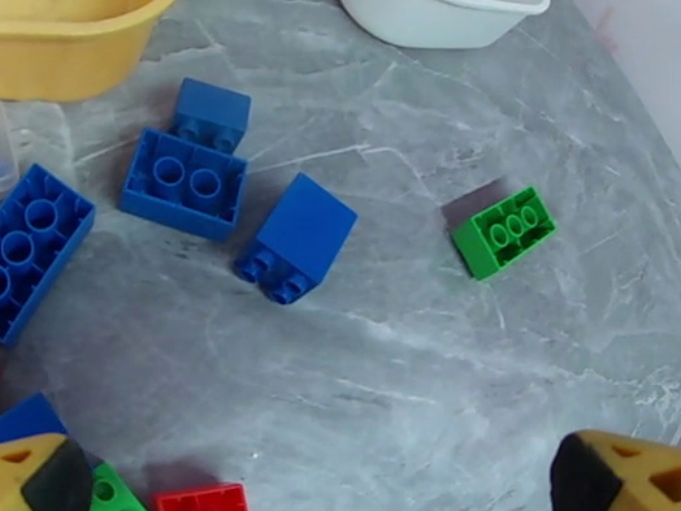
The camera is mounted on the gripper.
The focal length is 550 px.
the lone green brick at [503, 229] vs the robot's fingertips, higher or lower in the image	higher
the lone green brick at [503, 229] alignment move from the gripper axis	right 9.6 cm and down 6.0 cm
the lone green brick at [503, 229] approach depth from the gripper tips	18.9 cm
